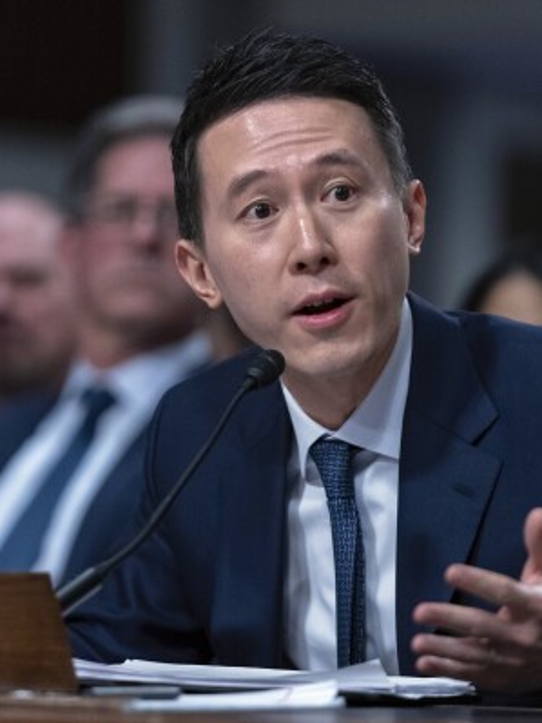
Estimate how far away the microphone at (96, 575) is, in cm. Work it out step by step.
Edges: (280, 352), (61, 613)
Actual span across the line of sight ≈ 34.0 cm
Span in pixels = √((280 − 61)² + (613 − 352)²) = 341 px
Focal length ≈ 4160 px
Distance = focal length × actual span ÷ span in pixels = 4160 × 34.0 ÷ 341 = 414.8 cm
